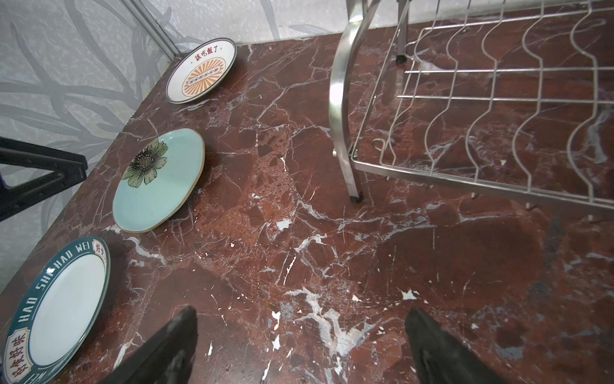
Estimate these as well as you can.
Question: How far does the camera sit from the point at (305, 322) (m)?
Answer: 0.228 m

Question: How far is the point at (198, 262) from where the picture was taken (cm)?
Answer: 30.5 cm

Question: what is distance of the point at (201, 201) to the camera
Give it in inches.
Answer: 13.8 in

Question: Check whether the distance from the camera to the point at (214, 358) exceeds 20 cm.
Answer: yep

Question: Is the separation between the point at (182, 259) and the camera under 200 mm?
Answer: nope

